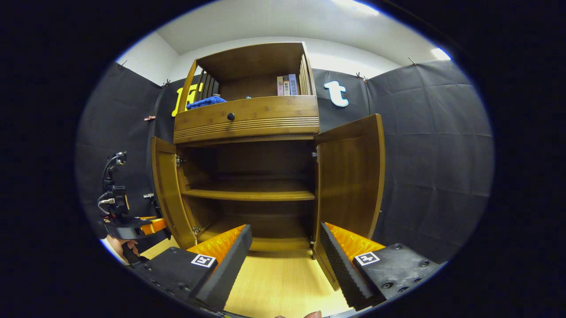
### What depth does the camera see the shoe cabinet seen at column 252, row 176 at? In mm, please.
858 mm.

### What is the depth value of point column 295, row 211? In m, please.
0.871 m.

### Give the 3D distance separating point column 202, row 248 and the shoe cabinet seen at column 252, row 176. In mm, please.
786 mm.

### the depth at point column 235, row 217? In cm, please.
83.5 cm.

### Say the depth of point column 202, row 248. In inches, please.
3.2 in.

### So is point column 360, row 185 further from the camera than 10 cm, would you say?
Yes.

